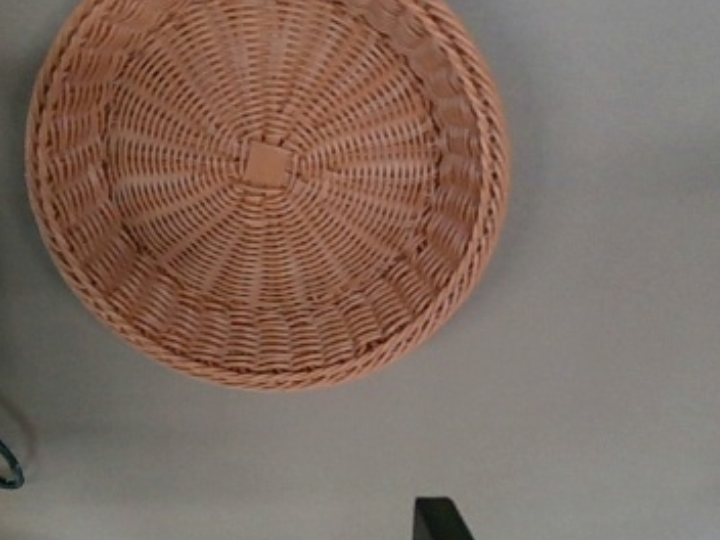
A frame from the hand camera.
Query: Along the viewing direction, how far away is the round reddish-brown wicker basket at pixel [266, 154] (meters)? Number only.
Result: 0.506
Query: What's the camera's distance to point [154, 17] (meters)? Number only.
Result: 0.470
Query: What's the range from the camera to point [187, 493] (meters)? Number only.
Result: 0.640
